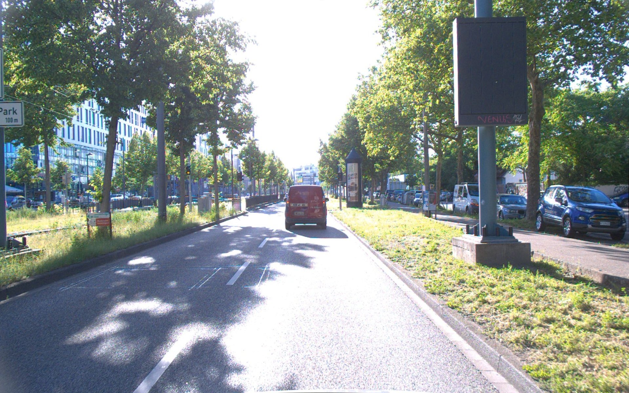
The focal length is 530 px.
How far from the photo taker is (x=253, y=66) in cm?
1562

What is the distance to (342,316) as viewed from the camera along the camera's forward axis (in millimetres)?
6566

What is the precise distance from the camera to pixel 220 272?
32.8ft

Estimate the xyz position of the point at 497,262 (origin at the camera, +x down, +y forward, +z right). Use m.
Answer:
(1.18, 9.49, 3.20)

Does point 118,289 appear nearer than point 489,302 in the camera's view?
No

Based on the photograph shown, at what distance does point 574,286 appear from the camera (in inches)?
287

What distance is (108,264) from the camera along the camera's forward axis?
11.3 m

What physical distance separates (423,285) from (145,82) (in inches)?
370

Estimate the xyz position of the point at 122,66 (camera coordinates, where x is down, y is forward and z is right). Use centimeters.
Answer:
(-287, 1256, -468)

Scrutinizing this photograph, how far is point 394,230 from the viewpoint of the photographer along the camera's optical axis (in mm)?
17704

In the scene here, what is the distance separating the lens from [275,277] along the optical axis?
31.2 ft

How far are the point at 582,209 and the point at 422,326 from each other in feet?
42.4

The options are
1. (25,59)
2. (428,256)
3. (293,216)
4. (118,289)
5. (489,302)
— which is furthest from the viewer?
(293,216)

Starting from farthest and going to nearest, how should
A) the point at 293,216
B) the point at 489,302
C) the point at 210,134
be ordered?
the point at 210,134 → the point at 293,216 → the point at 489,302

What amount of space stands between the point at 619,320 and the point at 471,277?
116 inches

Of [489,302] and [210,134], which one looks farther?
[210,134]

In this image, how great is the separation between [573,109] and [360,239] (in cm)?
3334

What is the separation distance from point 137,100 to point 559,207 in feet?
45.9

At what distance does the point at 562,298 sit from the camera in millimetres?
6513

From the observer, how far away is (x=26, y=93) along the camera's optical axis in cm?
1359

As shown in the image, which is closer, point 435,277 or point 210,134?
point 435,277

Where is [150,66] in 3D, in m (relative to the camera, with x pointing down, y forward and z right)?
(-3.31, 14.46, -4.63)

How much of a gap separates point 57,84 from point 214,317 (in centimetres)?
814
